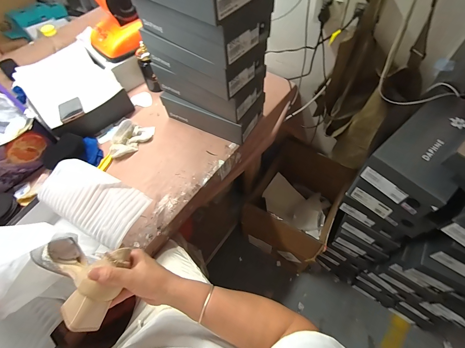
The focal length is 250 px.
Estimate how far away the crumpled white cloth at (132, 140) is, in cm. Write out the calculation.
Edge pixels: (111, 139), (152, 139)
Physical size: about 13.3 cm
Apparent size = 152 - 111 = 41 px
Distance from the camera = focal length * physical size / apparent size = 250 * 13.3 / 41 = 81.1 cm
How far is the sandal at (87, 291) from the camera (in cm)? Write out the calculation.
Edge pixels: (30, 257), (130, 257)
Physical size: about 16.4 cm
Apparent size = 130 - 30 = 100 px
Distance from the camera = focal length * physical size / apparent size = 250 * 16.4 / 100 = 41.0 cm
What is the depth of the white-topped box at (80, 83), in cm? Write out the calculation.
Edge pixels: (48, 56), (100, 131)
Physical size: about 32.3 cm
Apparent size = sqrt((100 - 48)^2 + (131 - 56)^2) = 91 px
Distance from the camera = focal length * physical size / apparent size = 250 * 32.3 / 91 = 88.7 cm
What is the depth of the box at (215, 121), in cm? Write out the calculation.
Edge pixels: (160, 98), (264, 99)
Physical size: about 34.5 cm
Apparent size = sqrt((264 - 160)^2 + (99 - 98)^2) = 104 px
Distance from the camera = focal length * physical size / apparent size = 250 * 34.5 / 104 = 82.9 cm
